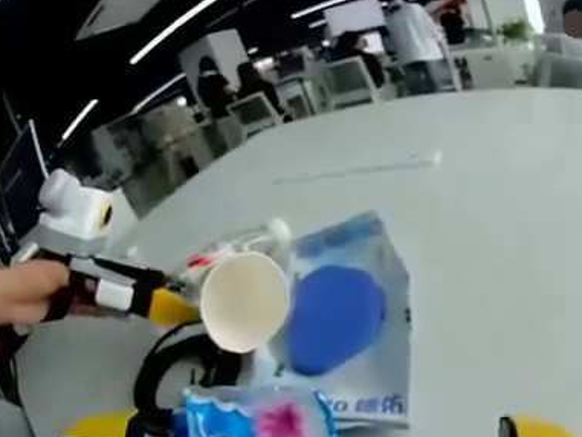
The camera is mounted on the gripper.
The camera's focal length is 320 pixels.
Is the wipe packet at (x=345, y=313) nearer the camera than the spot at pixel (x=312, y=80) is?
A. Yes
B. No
A
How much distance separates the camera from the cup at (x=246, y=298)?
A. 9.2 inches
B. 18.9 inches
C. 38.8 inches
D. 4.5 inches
A
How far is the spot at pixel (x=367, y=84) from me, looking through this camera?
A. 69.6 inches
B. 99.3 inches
B
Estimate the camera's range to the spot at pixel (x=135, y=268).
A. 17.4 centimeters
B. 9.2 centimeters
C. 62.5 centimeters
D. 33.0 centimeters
D
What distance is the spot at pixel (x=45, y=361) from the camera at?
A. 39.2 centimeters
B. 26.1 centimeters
A
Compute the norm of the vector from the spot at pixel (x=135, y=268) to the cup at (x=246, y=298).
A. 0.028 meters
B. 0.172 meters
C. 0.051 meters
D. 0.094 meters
B
